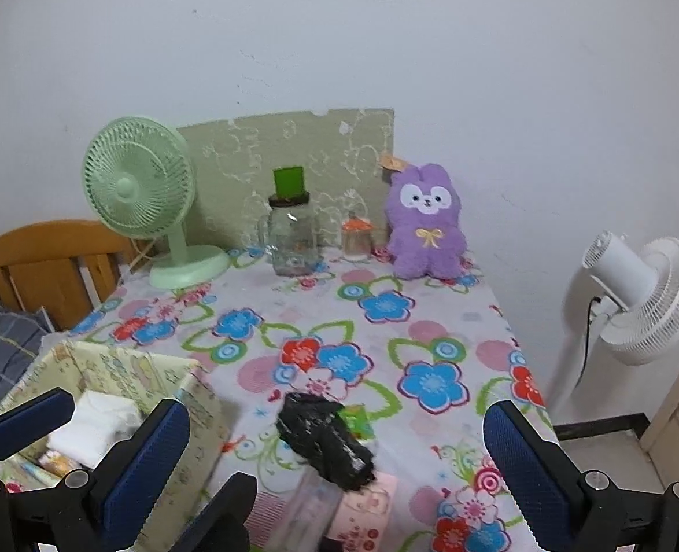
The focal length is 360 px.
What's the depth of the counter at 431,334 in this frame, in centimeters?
46.0 centimeters.
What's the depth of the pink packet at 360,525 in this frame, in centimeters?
22.5 centimeters.
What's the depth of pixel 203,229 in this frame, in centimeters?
76.4 centimeters.
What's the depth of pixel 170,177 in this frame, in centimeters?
49.8 centimeters.
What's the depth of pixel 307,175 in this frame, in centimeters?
69.7 centimeters.
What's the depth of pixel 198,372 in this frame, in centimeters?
27.0 centimeters.
